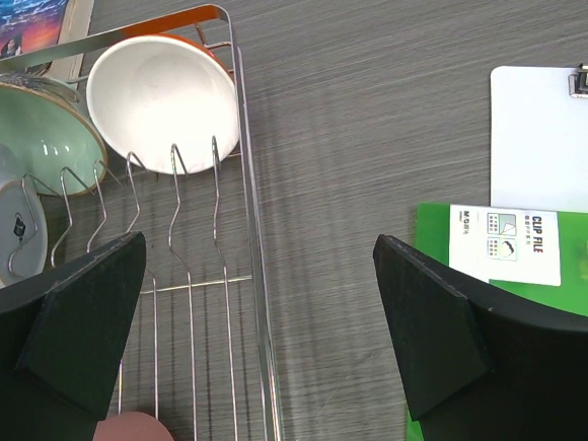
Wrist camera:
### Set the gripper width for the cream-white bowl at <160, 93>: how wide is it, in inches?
4.3 in

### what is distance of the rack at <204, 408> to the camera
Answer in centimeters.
30.1 cm

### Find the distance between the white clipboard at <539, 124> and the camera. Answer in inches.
12.5 in

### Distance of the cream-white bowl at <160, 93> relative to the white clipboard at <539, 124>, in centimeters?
30.3 cm

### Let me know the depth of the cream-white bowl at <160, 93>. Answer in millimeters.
301 mm

